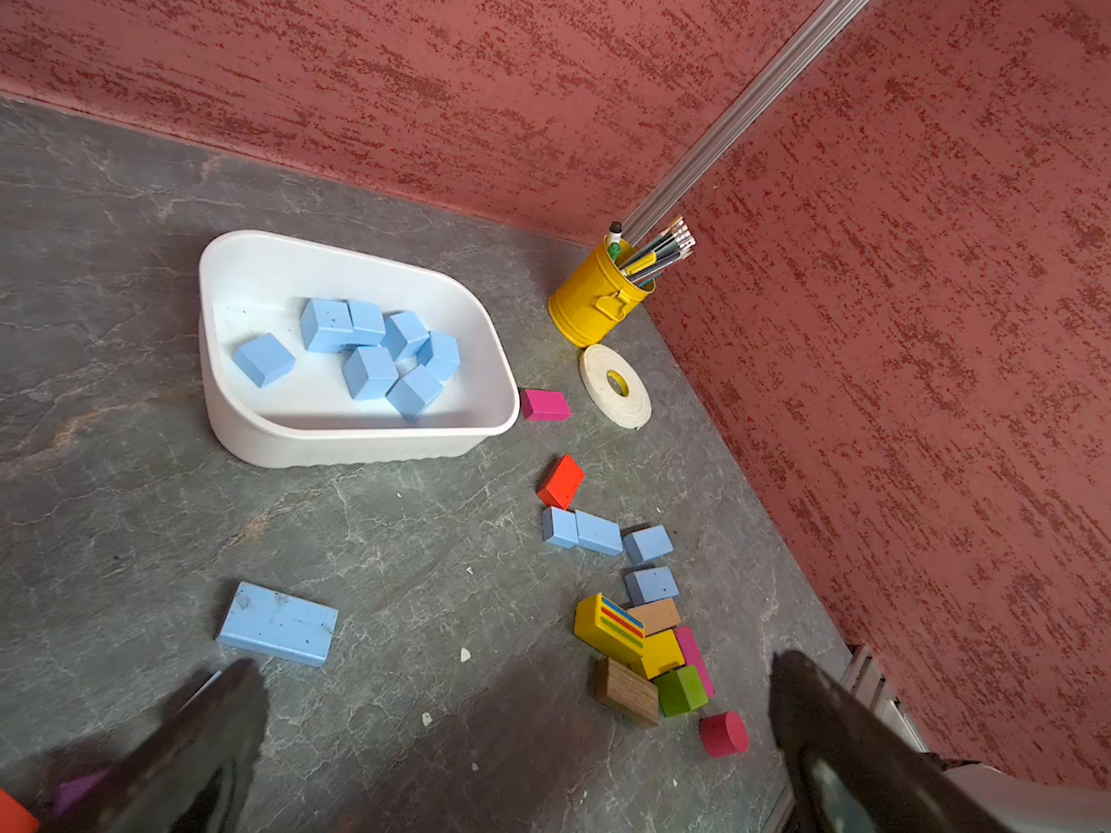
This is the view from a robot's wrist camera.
> Between the light blue building block near [283, 626] and the image centre, which has the larger pixel x-coordinate, the centre or the object?
(A) the centre
(B) the object
A
> Is the white plastic tub near [319, 410] closer to the image's right edge than to its left edge?
(A) yes
(B) no
B
> Would pulling the matte sky-blue cube near [369, 369] toward the brick near [623, 689] mean dragging it to the left in the image?
(A) no
(B) yes
A
